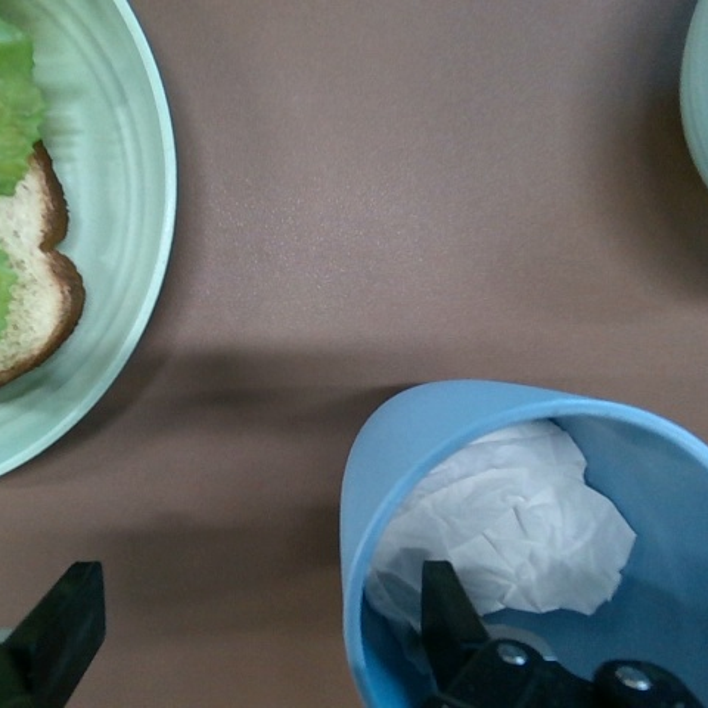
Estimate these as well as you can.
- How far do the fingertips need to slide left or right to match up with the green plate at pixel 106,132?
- left 5.2 cm
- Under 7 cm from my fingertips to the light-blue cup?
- no
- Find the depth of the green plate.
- 18.4 cm
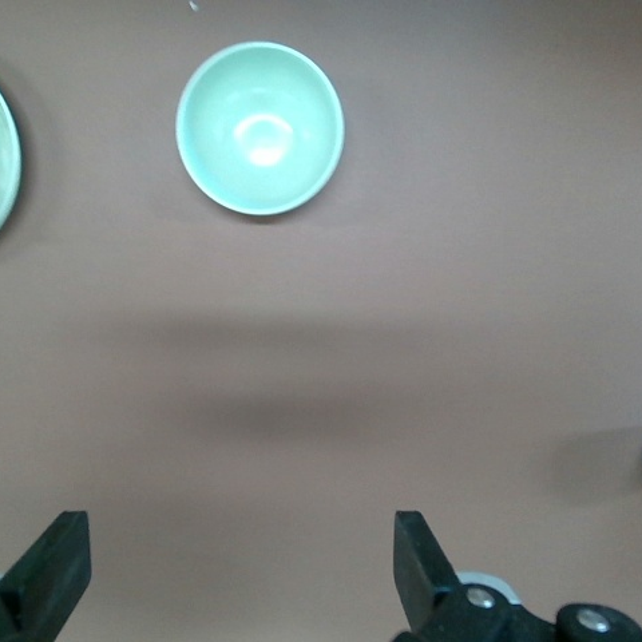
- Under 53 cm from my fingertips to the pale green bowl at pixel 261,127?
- yes
